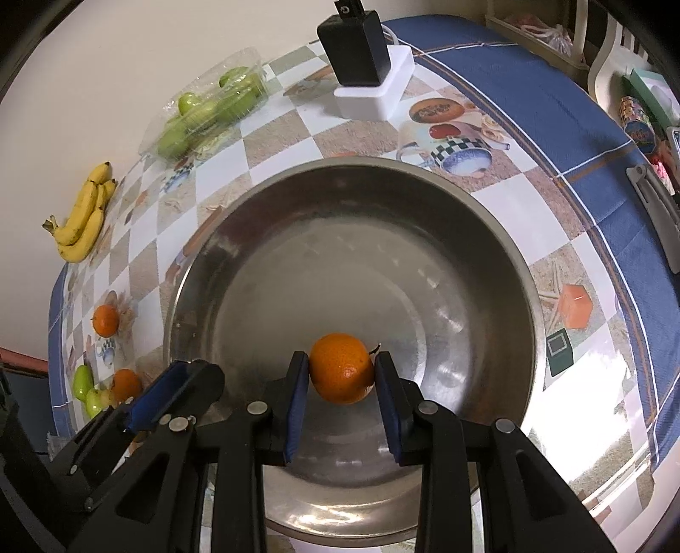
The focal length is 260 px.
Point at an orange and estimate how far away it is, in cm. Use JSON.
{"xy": [340, 373], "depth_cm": 11.1}
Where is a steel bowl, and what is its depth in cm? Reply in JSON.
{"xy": [502, 272], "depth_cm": 11.3}
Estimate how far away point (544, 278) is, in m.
0.124
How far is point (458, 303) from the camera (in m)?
0.137
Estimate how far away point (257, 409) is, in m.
0.076
